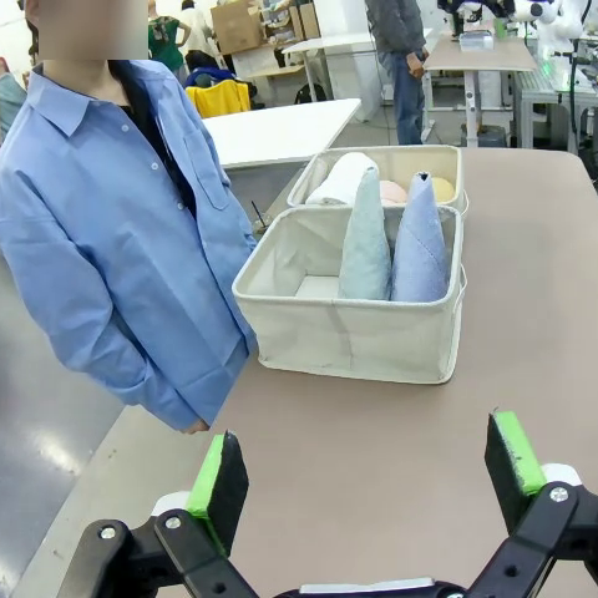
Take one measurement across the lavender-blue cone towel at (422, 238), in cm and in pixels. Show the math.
Real size: about 6.0 cm
Edge pixels: (398, 237), (443, 239)
Apparent size = sqrt((443 - 398)^2 + (239 - 237)^2) = 45 px
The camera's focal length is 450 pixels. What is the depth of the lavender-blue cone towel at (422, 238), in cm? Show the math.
Depth = focal length * real size / apparent size = 450 * 6.0 / 45 = 60.0 cm
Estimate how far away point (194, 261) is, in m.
0.587
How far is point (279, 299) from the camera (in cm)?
54.0
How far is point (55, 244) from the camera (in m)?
0.439
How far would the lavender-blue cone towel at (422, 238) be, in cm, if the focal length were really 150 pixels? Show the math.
Depth = focal length * real size / apparent size = 150 * 6.0 / 45 = 20.0 cm
